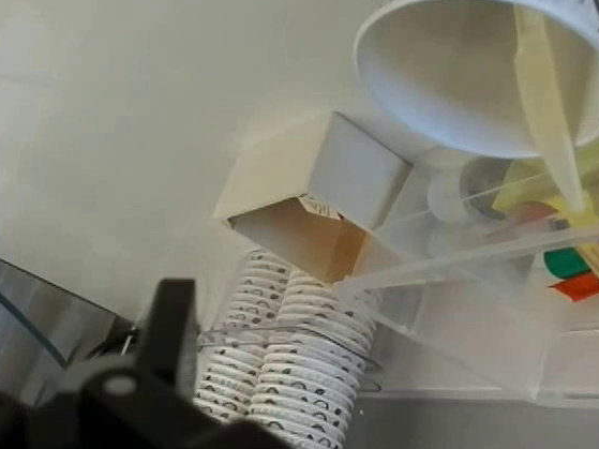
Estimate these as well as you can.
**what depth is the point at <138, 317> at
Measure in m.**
about 1.380 meters

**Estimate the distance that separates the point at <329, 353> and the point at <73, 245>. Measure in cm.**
about 54.1 centimeters

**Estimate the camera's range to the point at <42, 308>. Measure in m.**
about 1.369 meters

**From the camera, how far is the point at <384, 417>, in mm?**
about 741 millimeters

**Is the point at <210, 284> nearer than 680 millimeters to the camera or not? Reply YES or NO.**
NO

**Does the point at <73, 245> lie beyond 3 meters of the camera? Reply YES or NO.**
NO

